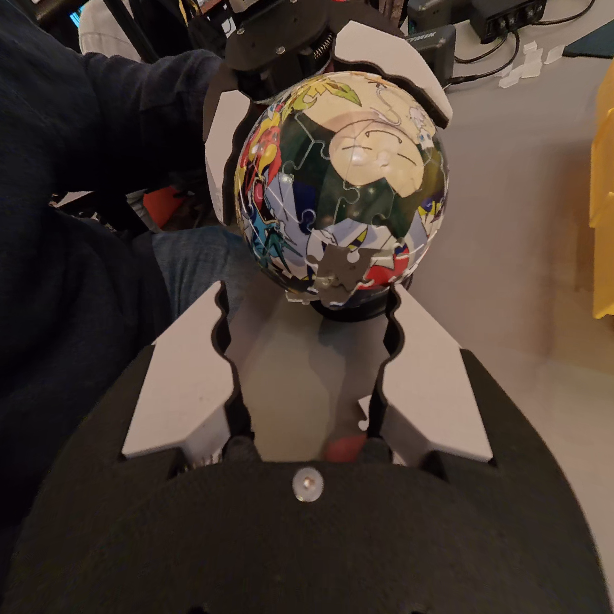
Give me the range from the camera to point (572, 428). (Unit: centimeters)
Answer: Around 12.7cm
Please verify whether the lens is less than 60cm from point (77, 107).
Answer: Yes
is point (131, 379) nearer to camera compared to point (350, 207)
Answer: Yes
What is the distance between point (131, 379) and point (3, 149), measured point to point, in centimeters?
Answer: Around 23.9cm
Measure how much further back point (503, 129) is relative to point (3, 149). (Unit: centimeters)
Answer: Around 7.4cm
